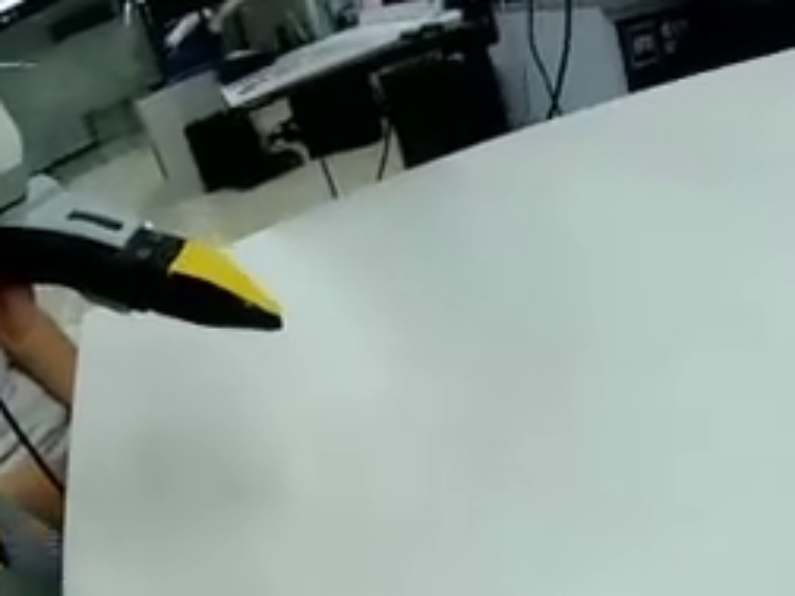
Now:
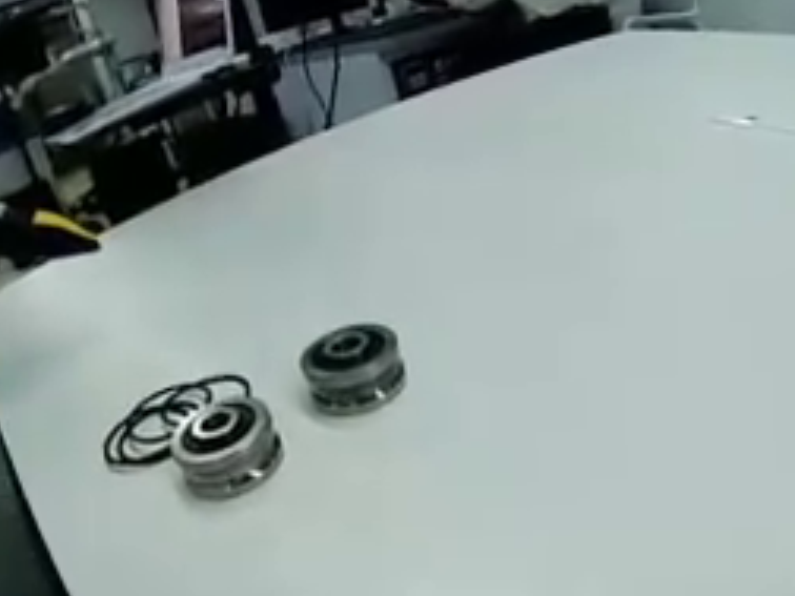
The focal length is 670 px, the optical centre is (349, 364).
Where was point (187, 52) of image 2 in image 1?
[388, 0]
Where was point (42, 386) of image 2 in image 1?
[126, 510]
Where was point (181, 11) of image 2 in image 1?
out of view
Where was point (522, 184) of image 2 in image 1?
out of view
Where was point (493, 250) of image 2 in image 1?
[794, 442]
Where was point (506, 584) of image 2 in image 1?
out of view
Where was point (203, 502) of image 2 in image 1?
out of view
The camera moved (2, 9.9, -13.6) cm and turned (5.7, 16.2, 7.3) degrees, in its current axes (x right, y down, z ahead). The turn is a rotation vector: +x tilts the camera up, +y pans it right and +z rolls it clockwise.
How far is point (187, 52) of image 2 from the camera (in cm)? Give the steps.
In image 1: (388, 0)
Lens distortion: too large to triangulate
Depth by eye: about 90.6 cm
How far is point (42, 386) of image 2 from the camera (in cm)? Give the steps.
In image 1: (126, 510)
Lens distortion: too large to triangulate
Depth by eye: about 38.1 cm
